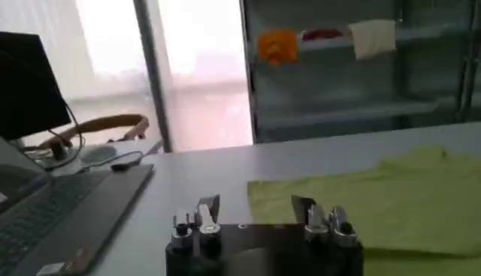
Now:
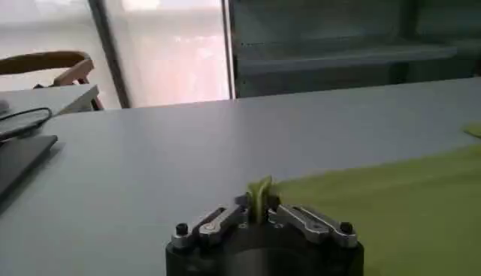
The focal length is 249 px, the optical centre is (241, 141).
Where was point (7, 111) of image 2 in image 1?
[115, 154]
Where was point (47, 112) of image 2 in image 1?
[139, 154]
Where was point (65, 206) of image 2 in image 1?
[166, 192]
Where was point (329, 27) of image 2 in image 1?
[334, 90]
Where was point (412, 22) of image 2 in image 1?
[404, 83]
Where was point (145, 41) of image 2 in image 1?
[187, 105]
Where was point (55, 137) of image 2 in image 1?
[152, 165]
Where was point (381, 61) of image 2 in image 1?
[374, 116]
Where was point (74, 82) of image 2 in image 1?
[135, 136]
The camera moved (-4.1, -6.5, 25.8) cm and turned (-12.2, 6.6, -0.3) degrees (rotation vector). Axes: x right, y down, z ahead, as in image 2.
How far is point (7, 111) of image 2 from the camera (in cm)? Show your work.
Match in image 1: (115, 154)
Lens distortion: small
With the camera's turn undone = (115, 154) rotated by (12.2, -6.6, 0.3) degrees = (75, 99)
Shift in x = 75 - 7 = 68 px
Pixels from centre = 75 - 241 = -166 px
Depth = (focal length * move right - pixels from centre * move ahead) / shift = (249 * (-4.1) - (-166) * 25.8) / 68 = (-1020.9 - (-4282.8)) / 68 = 3261.9 / 68 = 48.0 cm
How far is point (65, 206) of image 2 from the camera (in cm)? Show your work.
Match in image 1: (166, 192)
Lens distortion: small
With the camera's turn undone = (166, 192) rotated by (12.2, -6.6, 0.3) degrees = (135, 139)
Shift in x = 135 - 65 = 70 px
Pixels from centre = 135 - 241 = -106 px
Depth = (focal length * move right - pixels from centre * move ahead) / shift = (249 * (-4.1) - (-106) * 25.8) / 70 = (-1020.9 - (-2734.8)) / 70 = 1713.9 / 70 = 24.5 cm
